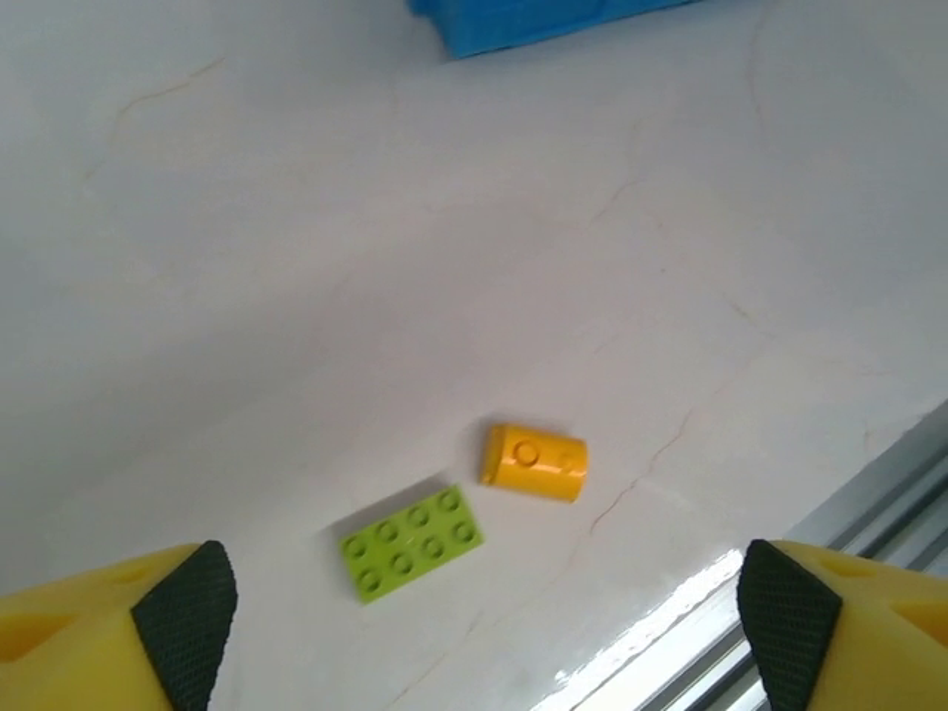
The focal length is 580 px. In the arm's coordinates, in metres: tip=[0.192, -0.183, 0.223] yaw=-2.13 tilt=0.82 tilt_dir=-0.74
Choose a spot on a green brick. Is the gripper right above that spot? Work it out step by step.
Green brick: pixel (412, 539)
Where the gripper would land: (406, 570)
Gap right in the picture: about 0.002 m
Gap up in the picture: about 0.014 m
Picture right, in the arm's axes = (cos(yaw), sin(yaw)) = (cos(-2.13), sin(-2.13)) = (-0.531, -0.848)
Picture up, in the arm's axes = (-sin(yaw), cos(yaw)) = (0.848, -0.531)
Move = gap right * picture right + gap up * picture up = 0.002 * (-0.531, -0.848) + 0.014 * (0.848, -0.531) = (0.011, -0.009) m
Target = tip + move = (0.192, -0.183) + (0.011, -0.009) = (0.203, -0.192) m
Distance to move = sqrt(0.011^2 + (-0.009)^2) = 0.014 m
Lined up (within 0.02 m)? 0.014 < 0.02, so yes
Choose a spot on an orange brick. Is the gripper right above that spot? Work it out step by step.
Orange brick: pixel (535, 462)
Where the gripper would land: (406, 570)
Gap right in the picture: about 0.060 m
Gap up in the picture: about 0.049 m
Picture right, in the arm's axes = (cos(yaw), sin(yaw)) = (cos(-2.13), sin(-2.13)) = (-0.531, -0.848)
Picture up, in the arm's axes = (-sin(yaw), cos(yaw)) = (0.848, -0.531)
Move = gap right * picture right + gap up * picture up = 0.060 * (-0.531, -0.848) + 0.049 * (0.848, -0.531) = (0.010, -0.077) m
Target = tip + move = (0.192, -0.183) + (0.010, -0.077) = (0.202, -0.260) m
Distance to move = sqrt(0.010^2 + (-0.077)^2) = 0.078 m
Lined up (within 0.02 m)? 0.078 >= 0.02, so no
